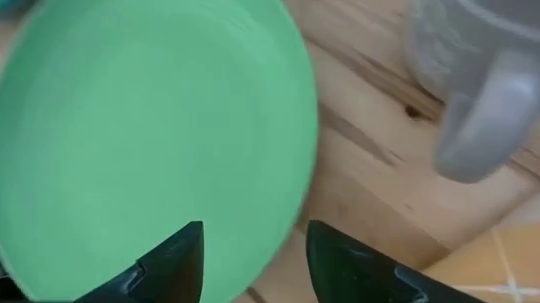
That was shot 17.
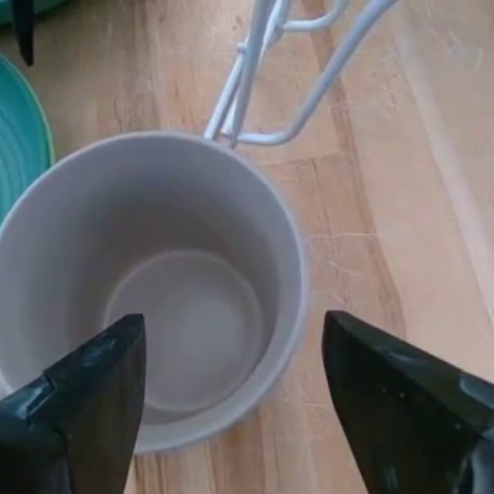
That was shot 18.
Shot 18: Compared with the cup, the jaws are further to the right in the image.
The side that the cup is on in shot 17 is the right.
